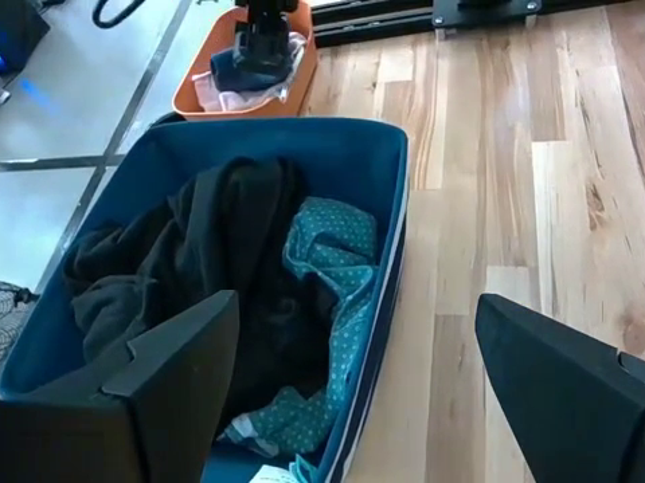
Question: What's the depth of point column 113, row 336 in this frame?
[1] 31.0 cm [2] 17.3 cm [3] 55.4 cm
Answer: 1

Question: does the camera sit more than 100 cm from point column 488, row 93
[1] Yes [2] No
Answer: 2

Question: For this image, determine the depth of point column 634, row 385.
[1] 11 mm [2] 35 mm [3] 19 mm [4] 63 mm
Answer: 4

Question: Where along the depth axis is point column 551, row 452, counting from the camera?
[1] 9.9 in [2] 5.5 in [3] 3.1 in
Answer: 3

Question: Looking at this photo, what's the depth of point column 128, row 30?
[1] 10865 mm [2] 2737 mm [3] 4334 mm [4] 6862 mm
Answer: 2

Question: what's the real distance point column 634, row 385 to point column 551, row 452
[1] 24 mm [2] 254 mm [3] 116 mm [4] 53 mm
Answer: 1

